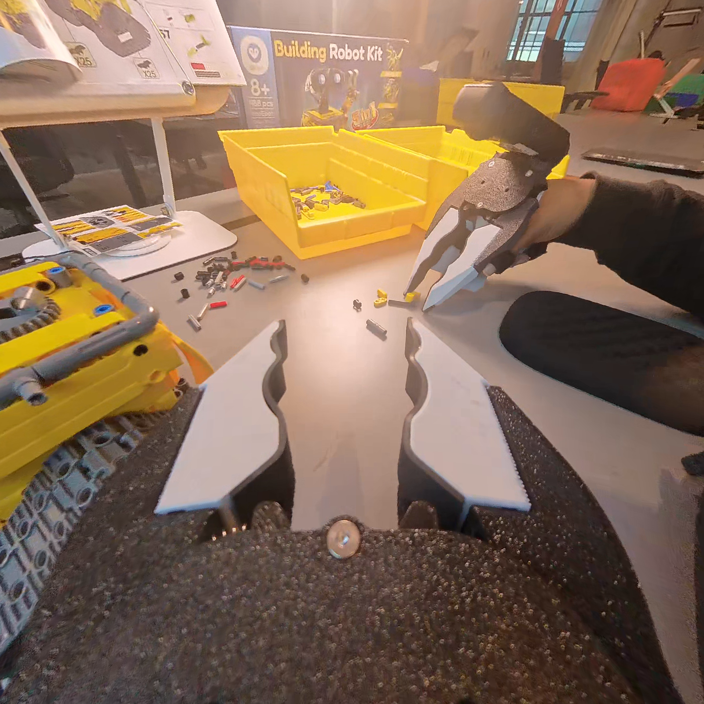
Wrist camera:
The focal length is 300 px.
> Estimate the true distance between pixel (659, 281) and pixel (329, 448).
Approx. 35.3 centimeters.
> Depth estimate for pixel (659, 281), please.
Approx. 28.8 centimeters.
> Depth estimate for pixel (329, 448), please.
Approx. 20.6 centimeters.
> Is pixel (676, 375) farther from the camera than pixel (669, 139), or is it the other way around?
Pixel (669, 139).
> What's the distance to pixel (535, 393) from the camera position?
Approx. 24.8 centimeters.
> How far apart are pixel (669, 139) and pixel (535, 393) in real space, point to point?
Approx. 118.1 centimeters.
